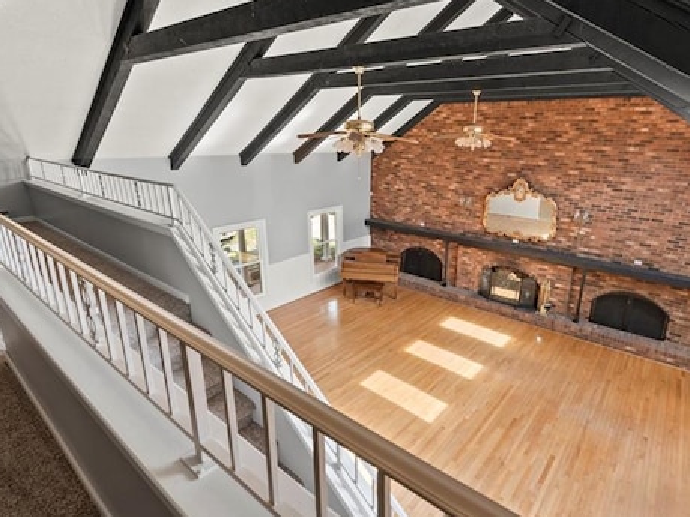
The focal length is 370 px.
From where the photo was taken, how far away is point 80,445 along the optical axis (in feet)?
6.62

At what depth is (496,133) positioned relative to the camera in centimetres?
644

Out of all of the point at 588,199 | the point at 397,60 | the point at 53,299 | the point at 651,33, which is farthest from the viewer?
the point at 588,199

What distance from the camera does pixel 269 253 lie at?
7.34 m

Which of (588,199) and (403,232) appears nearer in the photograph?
(588,199)

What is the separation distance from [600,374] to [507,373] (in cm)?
136

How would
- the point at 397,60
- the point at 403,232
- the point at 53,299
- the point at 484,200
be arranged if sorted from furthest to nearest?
the point at 403,232, the point at 484,200, the point at 397,60, the point at 53,299

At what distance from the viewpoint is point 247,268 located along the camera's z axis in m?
7.31

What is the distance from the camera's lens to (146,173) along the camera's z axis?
5871 millimetres

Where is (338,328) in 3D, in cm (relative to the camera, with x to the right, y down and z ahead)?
(-4, 120, 654)

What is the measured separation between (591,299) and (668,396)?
1.84m

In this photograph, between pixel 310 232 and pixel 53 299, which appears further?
pixel 310 232

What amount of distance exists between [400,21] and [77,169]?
14.3 ft

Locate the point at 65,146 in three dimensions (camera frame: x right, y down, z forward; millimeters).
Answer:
(-3551, -1473, 5253)

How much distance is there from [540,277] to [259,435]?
5.55 metres

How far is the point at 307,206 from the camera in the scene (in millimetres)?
7829

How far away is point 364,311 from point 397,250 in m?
2.13

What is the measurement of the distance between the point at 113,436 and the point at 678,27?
2.35 m

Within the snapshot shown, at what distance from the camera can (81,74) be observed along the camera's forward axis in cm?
404

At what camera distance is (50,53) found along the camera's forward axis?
3.68 metres

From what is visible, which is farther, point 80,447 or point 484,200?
point 484,200

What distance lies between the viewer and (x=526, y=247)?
6.39 metres

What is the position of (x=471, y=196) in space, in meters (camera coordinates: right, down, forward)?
(2.58, -1.26, 7.08)
